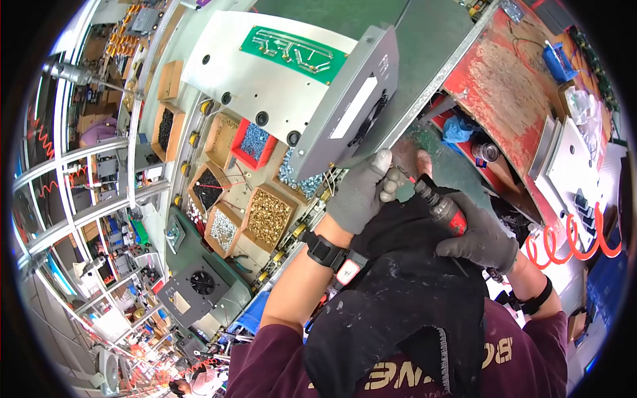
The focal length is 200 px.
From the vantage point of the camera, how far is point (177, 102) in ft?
2.040

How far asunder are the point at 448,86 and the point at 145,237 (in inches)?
72.44

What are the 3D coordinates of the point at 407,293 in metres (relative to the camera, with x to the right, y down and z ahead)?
(0.097, 0.106, 0.207)

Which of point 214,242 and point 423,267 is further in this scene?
point 214,242

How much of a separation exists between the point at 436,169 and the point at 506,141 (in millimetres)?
836

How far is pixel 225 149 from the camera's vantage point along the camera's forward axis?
0.697 m

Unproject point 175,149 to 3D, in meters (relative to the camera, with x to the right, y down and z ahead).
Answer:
(-0.638, -0.228, 0.682)

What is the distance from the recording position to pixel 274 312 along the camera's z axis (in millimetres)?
287

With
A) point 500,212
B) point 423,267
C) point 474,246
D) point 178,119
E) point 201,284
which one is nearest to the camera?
point 474,246

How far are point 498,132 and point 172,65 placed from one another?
3.776 ft

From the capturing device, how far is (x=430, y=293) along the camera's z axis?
0.199 meters

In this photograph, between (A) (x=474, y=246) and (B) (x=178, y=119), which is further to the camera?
(B) (x=178, y=119)

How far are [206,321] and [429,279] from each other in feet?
5.688

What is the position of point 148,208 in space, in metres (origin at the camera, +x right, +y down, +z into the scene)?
(-1.119, 0.035, 0.942)

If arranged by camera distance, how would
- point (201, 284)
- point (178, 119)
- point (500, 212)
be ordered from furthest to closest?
point (500, 212) → point (201, 284) → point (178, 119)

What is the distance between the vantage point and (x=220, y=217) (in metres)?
0.783

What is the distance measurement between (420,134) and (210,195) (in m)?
1.174

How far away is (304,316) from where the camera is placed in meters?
0.291

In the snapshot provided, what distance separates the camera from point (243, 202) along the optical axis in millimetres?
734

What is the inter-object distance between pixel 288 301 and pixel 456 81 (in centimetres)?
57.3

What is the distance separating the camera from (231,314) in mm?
899

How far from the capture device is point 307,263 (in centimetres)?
29.0

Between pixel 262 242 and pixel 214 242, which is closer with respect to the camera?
pixel 262 242
